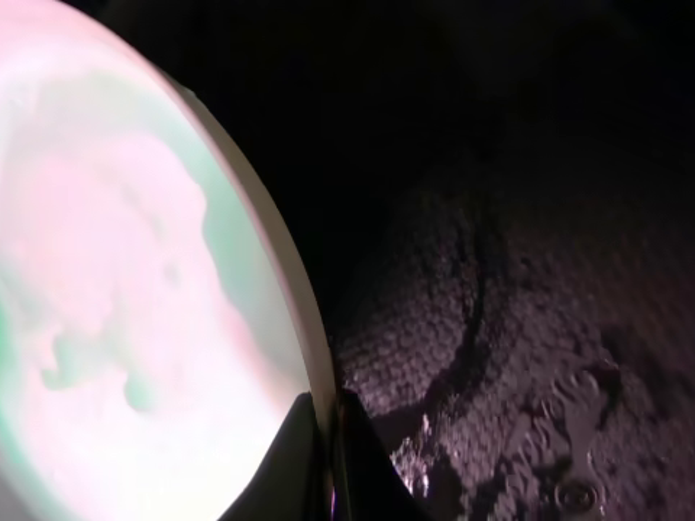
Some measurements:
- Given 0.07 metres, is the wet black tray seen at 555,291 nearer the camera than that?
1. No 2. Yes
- 1. No
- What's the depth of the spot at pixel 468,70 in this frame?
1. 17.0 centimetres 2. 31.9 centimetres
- 1. 17.0 centimetres
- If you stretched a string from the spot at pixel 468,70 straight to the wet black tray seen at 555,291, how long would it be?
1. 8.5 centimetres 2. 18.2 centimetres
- 1. 8.5 centimetres
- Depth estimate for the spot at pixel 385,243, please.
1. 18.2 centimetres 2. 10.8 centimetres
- 1. 18.2 centimetres
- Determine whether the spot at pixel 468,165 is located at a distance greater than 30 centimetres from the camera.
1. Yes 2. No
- 2. No
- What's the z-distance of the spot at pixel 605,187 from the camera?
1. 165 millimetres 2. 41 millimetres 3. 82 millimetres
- 1. 165 millimetres
